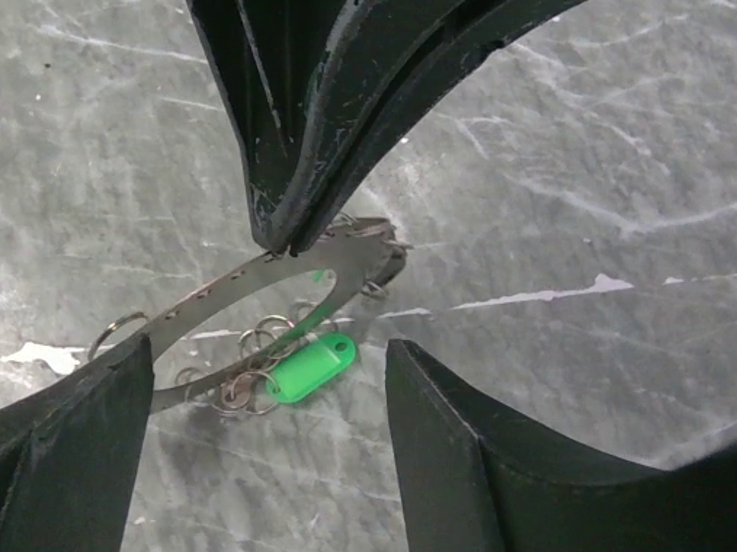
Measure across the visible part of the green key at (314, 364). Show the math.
True size ≈ 4.9 cm
Edge pixels: (271, 395), (350, 339)
Apparent size = sqrt((350 - 271)^2 + (395 - 339)^2) = 97 px
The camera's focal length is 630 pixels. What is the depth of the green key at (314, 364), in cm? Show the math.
Depth = focal length * true size / apparent size = 630 * 4.9 / 97 = 31.8 cm
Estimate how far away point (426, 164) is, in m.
0.356
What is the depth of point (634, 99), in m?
0.378
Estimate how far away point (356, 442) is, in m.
0.307
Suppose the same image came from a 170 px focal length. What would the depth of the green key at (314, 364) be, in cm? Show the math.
Depth = focal length * true size / apparent size = 170 * 4.9 / 97 = 8.6 cm
